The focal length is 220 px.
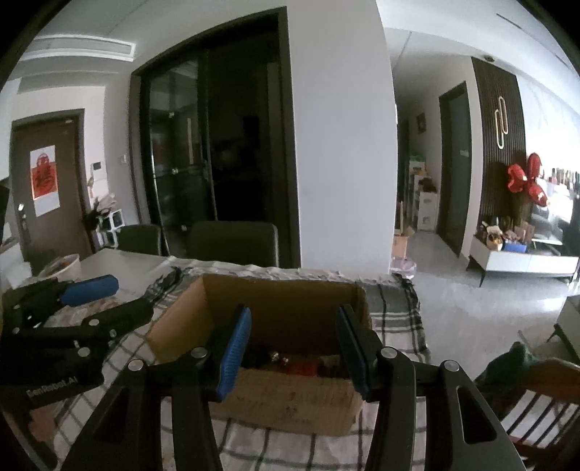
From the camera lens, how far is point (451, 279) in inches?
67.06

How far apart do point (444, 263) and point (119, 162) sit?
3.468 metres

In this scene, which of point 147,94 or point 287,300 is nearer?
point 287,300

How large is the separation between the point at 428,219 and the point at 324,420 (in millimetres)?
3410

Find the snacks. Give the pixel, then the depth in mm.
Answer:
(290, 361), 323 mm

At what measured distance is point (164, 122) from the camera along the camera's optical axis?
142.3 centimetres

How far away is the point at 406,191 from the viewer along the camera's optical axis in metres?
3.331

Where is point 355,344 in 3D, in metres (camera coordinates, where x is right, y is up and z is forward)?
(0.025, -0.039, 0.083)

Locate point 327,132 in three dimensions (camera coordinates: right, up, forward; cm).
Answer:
(18.8, 65.3, 112.0)

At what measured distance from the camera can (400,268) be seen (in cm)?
153.7

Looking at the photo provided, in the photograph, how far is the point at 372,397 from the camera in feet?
0.205

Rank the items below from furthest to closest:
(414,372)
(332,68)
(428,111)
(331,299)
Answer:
(428,111)
(332,68)
(331,299)
(414,372)

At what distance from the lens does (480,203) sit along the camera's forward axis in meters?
1.595

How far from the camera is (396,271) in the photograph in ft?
4.914

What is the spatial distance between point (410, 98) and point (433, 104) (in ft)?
1.983

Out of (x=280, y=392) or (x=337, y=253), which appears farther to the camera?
(x=337, y=253)

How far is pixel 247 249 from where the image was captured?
2.354 feet

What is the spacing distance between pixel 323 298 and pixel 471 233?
2.393 metres
